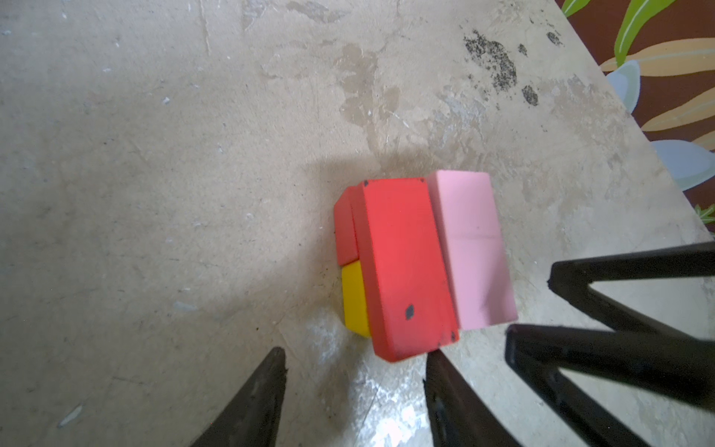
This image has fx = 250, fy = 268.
Is the pink block at pixel (472, 252) farther from the left or right edge of the photo?
A) right
B) left
Answer: B) left
Sorting the pink block at pixel (472, 252) and the short red block at pixel (345, 228) by pixel x in ascending order, which comes first, the pink block at pixel (472, 252) or the short red block at pixel (345, 228)?
A) the pink block
B) the short red block
Answer: B) the short red block
